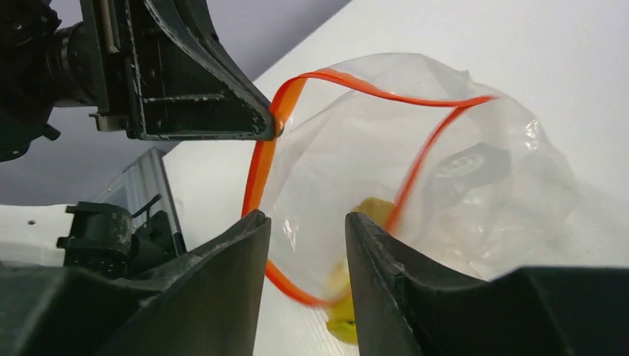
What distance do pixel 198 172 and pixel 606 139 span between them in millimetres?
570

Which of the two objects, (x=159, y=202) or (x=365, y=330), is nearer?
(x=365, y=330)

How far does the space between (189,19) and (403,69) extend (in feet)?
1.155

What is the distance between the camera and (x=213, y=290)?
66 mm

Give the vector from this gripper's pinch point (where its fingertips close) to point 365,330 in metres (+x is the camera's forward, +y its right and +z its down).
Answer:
(-0.050, 0.019, 0.030)

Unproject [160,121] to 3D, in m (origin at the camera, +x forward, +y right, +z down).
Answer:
(0.194, -0.092, -0.034)

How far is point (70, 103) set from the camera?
0.774 ft

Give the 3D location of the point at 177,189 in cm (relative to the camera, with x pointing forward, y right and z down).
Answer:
(58.8, -24.8, 2.4)

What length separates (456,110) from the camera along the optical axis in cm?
40.2

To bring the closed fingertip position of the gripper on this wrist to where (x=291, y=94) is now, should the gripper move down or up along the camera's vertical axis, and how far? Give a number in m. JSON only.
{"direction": "up", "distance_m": 0.063}

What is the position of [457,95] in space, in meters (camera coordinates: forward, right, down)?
(0.416, 0.190, -0.106)

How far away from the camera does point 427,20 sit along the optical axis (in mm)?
511

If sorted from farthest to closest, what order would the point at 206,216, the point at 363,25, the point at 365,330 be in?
the point at 363,25, the point at 206,216, the point at 365,330

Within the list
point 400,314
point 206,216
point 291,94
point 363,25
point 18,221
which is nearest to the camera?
point 400,314

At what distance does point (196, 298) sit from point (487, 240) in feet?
1.072

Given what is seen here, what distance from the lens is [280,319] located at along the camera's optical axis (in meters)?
0.377

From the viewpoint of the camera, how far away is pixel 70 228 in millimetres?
385

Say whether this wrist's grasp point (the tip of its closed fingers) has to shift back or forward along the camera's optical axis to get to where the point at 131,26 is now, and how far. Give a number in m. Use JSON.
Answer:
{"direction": "forward", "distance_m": 0.027}

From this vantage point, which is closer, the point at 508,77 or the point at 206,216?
the point at 508,77

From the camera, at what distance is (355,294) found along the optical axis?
0.117 meters

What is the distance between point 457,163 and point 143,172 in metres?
0.598

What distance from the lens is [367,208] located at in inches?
15.19

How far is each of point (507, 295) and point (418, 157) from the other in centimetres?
37.6

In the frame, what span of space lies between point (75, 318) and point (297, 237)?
0.384m

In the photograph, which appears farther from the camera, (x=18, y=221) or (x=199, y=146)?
(x=199, y=146)

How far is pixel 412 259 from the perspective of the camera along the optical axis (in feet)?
0.285

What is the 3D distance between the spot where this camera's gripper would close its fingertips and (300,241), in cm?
26.6
